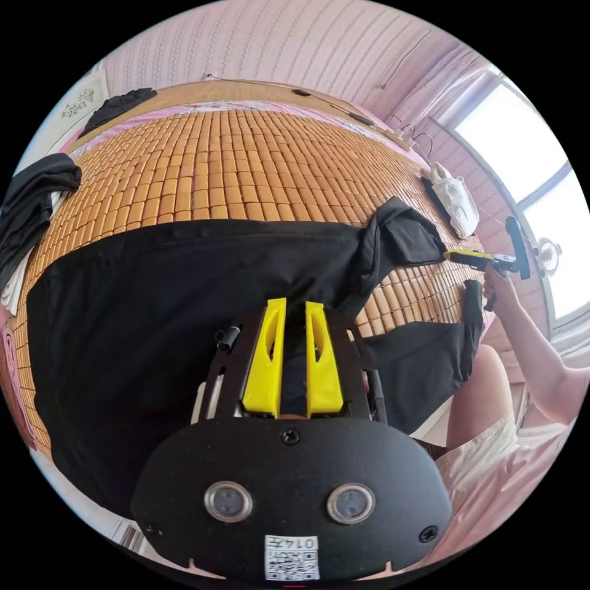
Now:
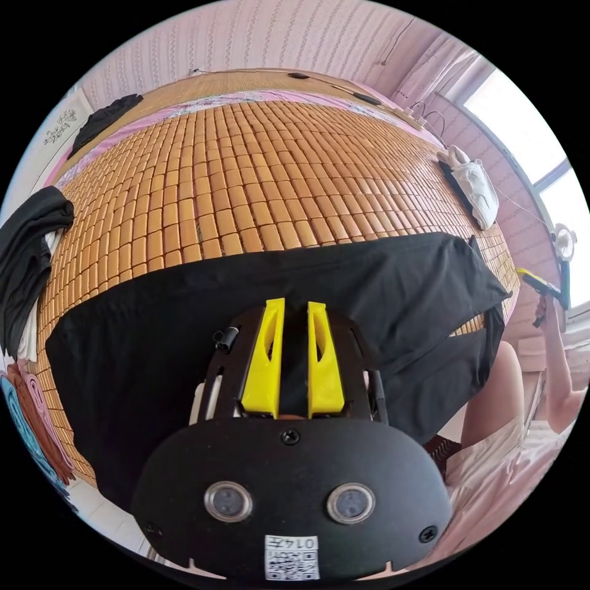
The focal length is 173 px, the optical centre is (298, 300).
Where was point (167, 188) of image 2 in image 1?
[170, 167]
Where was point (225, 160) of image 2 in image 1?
[224, 152]
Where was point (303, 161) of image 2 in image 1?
[292, 161]
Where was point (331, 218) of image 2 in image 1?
[311, 205]
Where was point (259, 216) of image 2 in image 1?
[247, 195]
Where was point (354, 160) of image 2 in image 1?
[338, 165]
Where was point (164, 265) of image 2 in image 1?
[156, 222]
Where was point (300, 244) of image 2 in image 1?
[280, 219]
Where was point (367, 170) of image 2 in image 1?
[348, 174]
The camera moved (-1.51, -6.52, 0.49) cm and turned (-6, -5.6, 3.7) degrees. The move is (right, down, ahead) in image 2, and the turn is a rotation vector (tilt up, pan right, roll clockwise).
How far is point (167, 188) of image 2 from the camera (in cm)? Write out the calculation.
Match in image 1: (170, 167)
Lens distortion: too large to triangulate
Estimated depth ≈ 19.4 cm
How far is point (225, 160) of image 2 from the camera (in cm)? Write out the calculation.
Match in image 1: (224, 152)
Lens distortion: too large to triangulate
Estimated depth ≈ 22.5 cm
